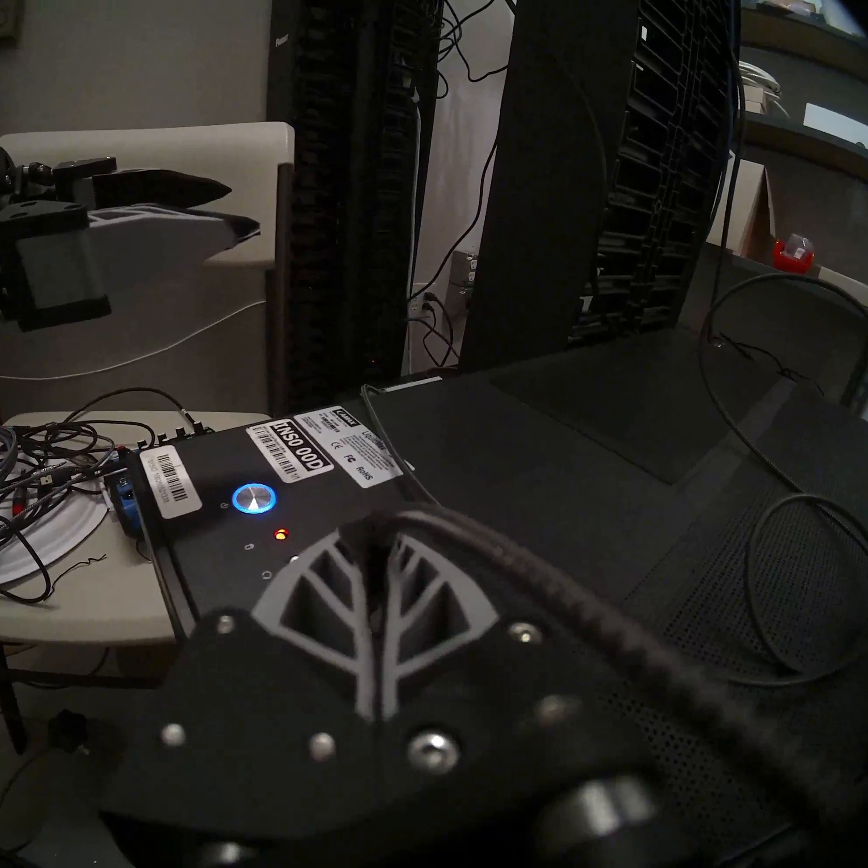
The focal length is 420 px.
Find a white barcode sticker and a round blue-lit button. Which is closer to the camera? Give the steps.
White barcode sticker: pixel (286, 447), depth: about 20.7 cm
Round blue-lit button: pixel (255, 498), depth: about 17.3 cm
Depths: 17.3 < 20.7
Closer: round blue-lit button
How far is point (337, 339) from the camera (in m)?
1.037
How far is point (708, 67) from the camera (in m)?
0.360
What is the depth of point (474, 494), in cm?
19.1
